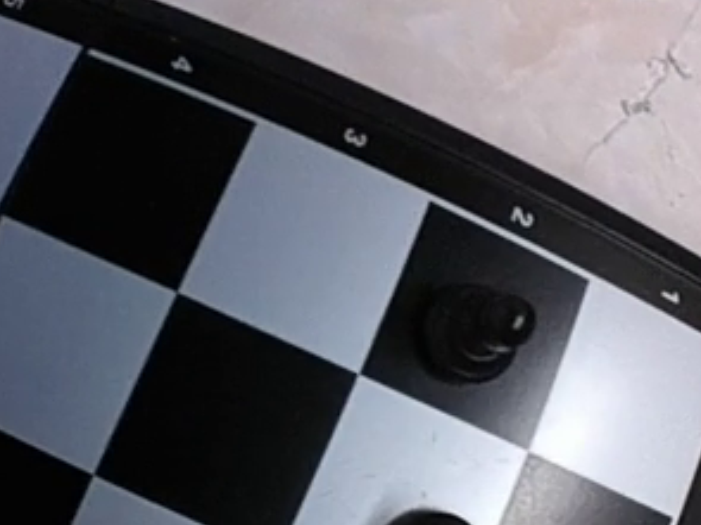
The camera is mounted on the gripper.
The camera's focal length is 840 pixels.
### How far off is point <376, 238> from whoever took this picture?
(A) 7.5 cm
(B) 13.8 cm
B

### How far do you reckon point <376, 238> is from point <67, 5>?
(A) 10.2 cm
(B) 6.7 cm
B

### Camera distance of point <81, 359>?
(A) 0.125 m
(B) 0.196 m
A

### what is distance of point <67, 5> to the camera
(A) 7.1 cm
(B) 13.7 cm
B

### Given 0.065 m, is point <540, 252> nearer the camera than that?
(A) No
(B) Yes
A

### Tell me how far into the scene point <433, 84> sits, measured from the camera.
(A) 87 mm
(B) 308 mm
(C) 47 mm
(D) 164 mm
D

